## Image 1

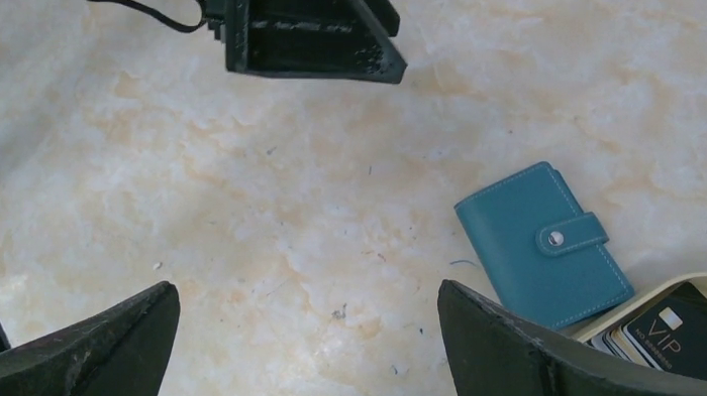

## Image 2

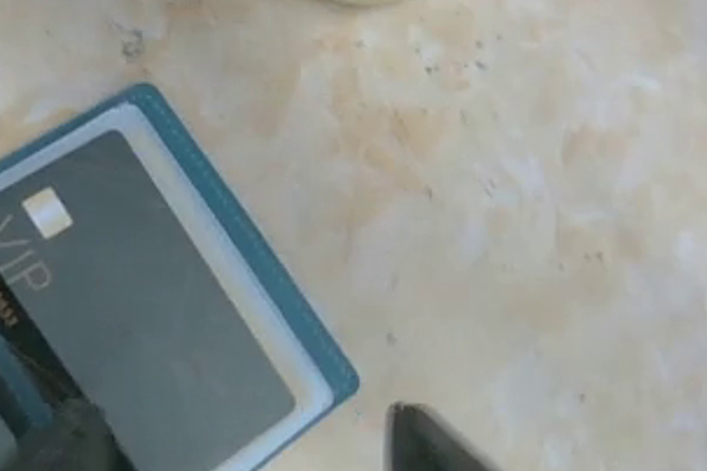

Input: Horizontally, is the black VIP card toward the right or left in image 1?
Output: right
